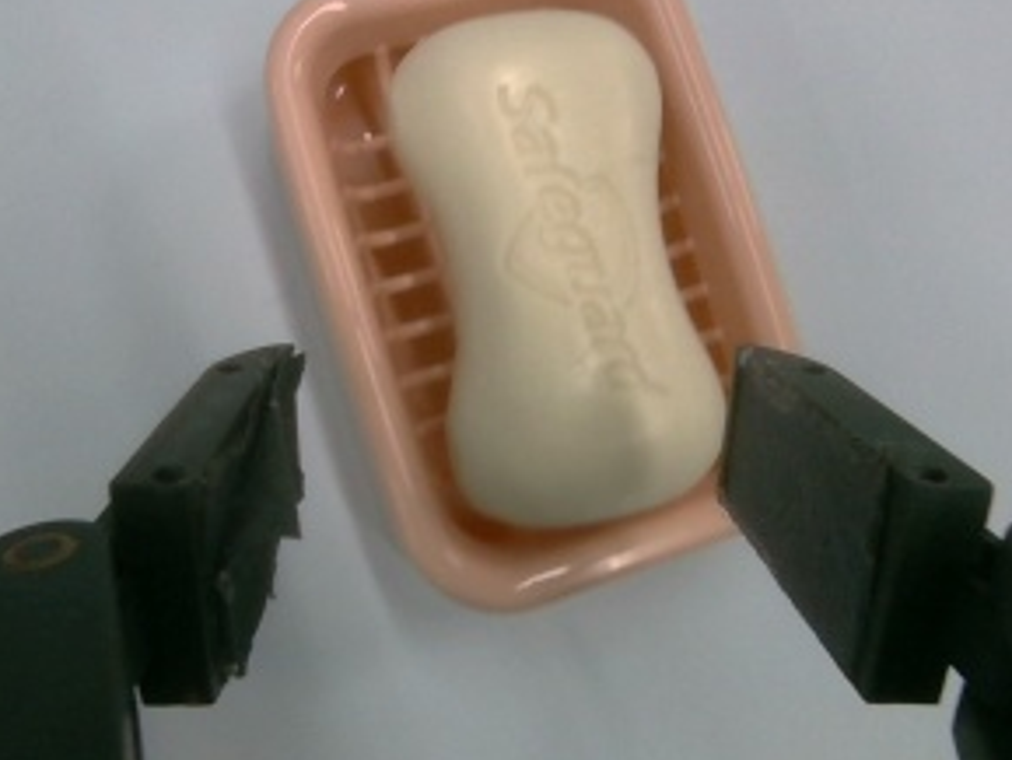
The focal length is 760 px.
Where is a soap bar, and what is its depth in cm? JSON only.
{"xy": [551, 260], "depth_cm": 13.2}
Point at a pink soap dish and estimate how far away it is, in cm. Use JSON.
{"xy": [421, 362], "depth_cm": 14.8}
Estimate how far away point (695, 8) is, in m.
0.18
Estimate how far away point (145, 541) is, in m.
0.07
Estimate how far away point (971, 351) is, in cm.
18.7
